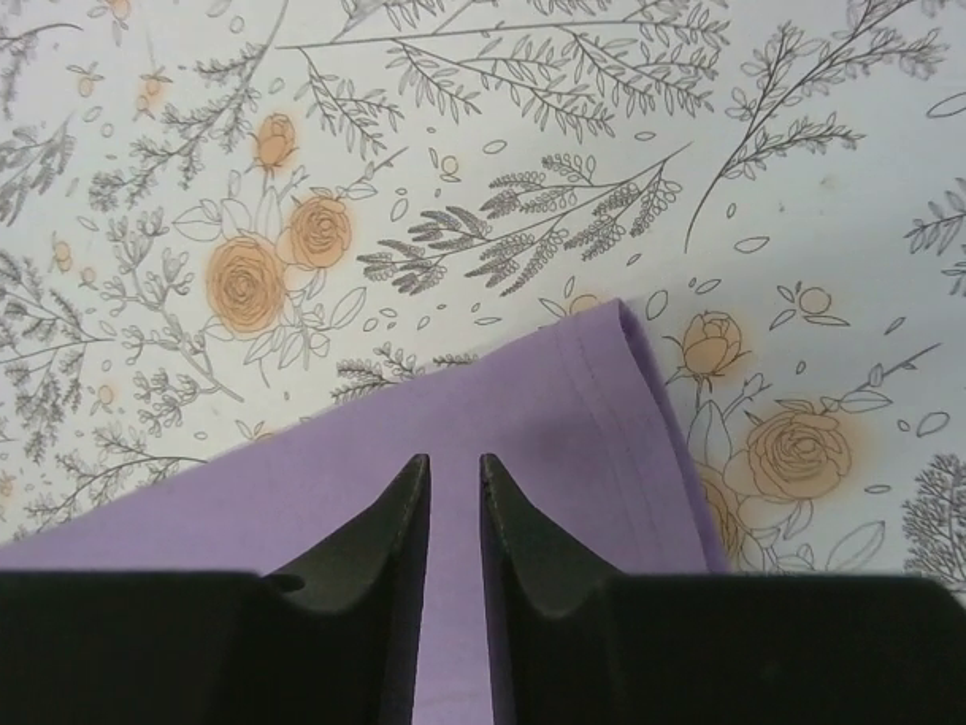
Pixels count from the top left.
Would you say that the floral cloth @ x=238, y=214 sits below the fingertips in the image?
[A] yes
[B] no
B
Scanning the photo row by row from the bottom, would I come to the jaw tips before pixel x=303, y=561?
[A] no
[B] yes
A
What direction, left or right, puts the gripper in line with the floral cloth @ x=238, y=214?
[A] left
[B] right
A
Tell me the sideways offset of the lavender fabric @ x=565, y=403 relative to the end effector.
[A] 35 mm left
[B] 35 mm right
B
